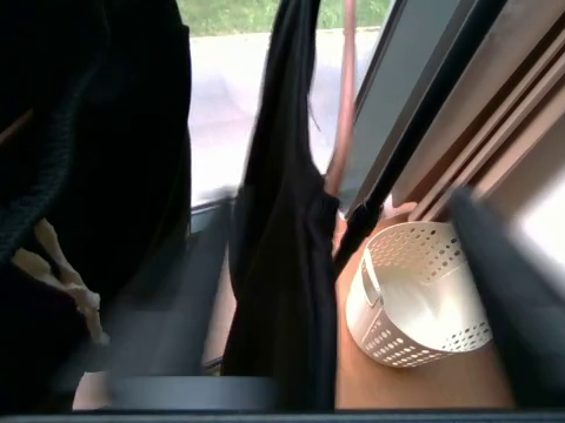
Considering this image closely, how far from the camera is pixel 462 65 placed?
0.205 m

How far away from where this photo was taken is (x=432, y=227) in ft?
3.500

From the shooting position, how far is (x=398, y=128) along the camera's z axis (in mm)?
877

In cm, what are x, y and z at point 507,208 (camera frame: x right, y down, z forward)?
(73.7, -1.0, 116.8)

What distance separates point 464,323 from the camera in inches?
42.40

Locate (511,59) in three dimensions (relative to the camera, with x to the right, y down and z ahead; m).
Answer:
(0.494, -0.331, 0.767)

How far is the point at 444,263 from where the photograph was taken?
1097mm

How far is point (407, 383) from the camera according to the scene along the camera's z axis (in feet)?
3.860

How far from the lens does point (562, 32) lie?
72.0 centimetres

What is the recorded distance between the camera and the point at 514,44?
2.431ft

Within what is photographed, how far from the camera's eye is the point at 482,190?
1.063 meters
